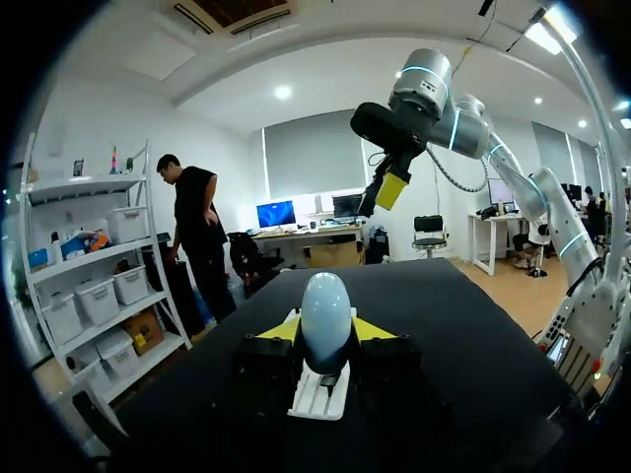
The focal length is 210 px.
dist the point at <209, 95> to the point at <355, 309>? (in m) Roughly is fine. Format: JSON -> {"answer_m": 2.57}
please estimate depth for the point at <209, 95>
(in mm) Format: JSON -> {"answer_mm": 1644}
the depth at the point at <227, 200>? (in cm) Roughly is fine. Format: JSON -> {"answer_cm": 262}
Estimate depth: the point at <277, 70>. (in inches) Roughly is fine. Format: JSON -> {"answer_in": 61}
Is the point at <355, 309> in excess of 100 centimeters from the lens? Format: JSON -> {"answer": false}
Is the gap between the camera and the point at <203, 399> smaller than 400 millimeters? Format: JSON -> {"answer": true}
